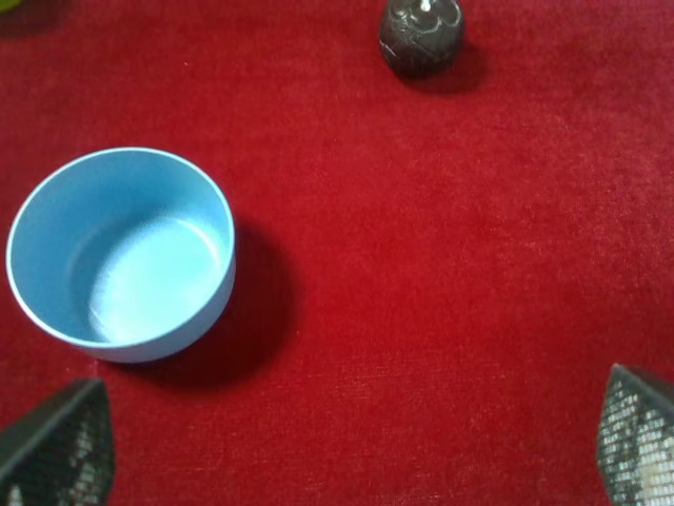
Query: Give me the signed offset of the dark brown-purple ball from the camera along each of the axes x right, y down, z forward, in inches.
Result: [2.0, -5.7, 16.5]
